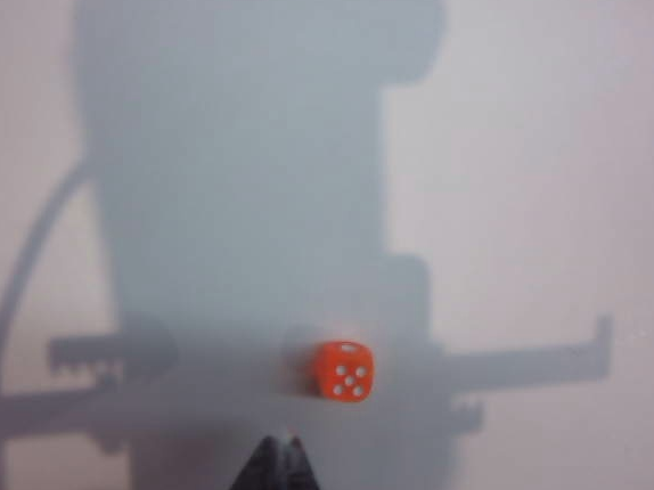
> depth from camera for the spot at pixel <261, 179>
approx. 0.13m
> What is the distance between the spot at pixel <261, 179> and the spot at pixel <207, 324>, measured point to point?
approx. 0.04m
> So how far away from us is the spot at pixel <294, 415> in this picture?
approx. 0.14m
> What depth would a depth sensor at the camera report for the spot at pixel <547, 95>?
approx. 0.14m
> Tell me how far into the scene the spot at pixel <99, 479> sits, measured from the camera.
approx. 0.13m
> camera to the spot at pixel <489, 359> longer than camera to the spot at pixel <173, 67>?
yes
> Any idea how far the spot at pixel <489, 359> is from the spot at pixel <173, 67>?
approx. 0.11m
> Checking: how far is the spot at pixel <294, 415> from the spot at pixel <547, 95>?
approx. 0.11m
